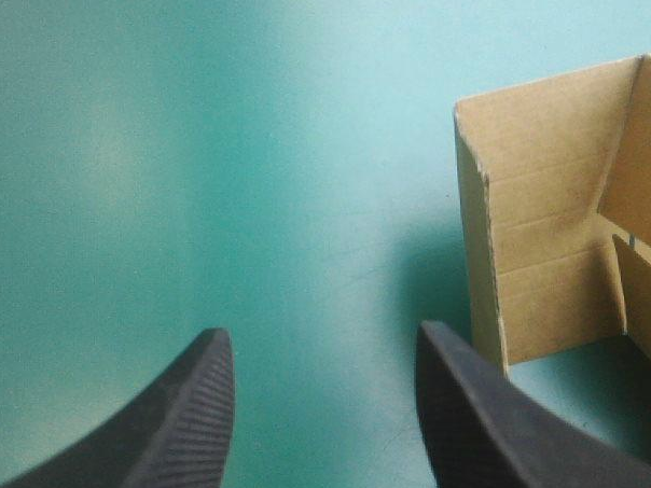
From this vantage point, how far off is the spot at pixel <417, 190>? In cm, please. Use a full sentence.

The z-distance from the camera to the spot at pixel <417, 190> is 38.9 cm.

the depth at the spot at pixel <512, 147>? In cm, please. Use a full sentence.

The spot at pixel <512, 147> is at a depth of 27.7 cm.

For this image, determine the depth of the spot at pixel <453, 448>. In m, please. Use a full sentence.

The spot at pixel <453, 448> appears at a camera distance of 0.095 m.

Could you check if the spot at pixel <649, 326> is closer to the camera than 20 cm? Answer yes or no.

No.

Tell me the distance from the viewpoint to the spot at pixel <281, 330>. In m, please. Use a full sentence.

Seen from the camera, the spot at pixel <281, 330> lies at a depth of 0.363 m.

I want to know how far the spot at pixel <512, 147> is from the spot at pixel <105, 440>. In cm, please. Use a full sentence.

The straight-line distance between the spot at pixel <512, 147> and the spot at pixel <105, 440> is 25.1 cm.

